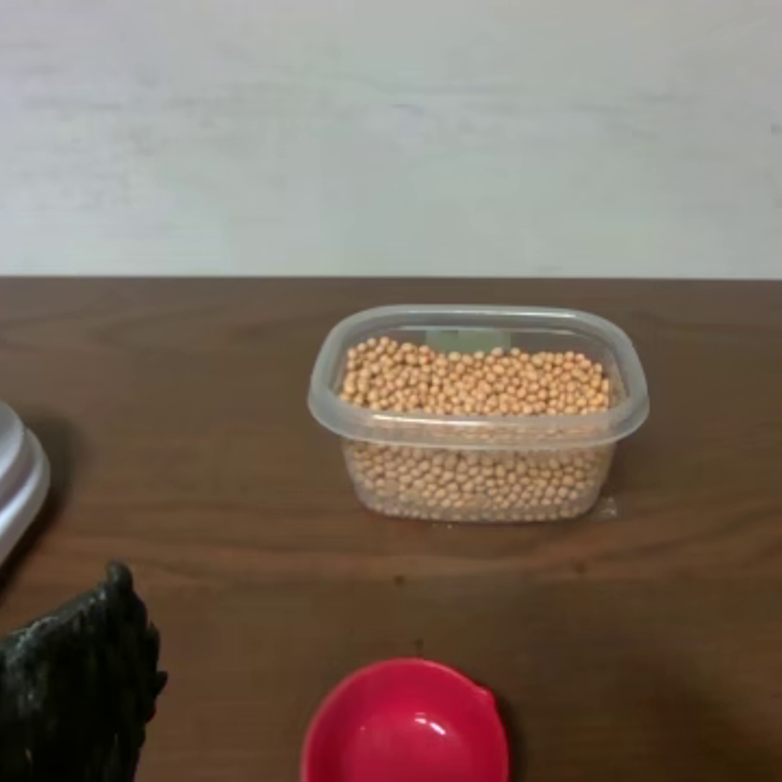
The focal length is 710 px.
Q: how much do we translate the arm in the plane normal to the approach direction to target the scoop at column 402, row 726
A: Needs 1.1 inches to the left and 5.3 inches down to point at the scoop at column 402, row 726.
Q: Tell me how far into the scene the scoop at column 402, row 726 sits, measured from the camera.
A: I'd say 9.4 inches.
